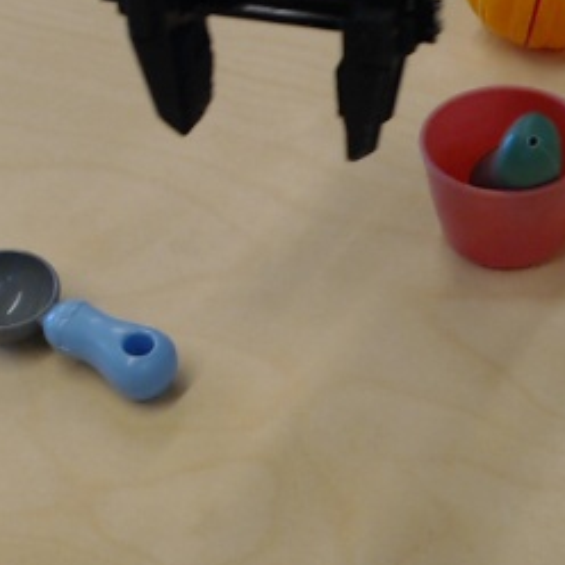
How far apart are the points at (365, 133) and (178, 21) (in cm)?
6.4
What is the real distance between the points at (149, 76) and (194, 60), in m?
0.02
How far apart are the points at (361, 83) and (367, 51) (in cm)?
1.1
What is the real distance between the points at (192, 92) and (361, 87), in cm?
6.2
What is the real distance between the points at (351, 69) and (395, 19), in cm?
1.9
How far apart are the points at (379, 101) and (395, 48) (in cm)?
1.6
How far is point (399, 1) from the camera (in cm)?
38.8
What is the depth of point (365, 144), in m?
0.41
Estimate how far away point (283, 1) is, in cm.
39.5
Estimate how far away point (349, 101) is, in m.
0.40
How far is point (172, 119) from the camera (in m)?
0.42
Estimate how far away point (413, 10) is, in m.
0.39
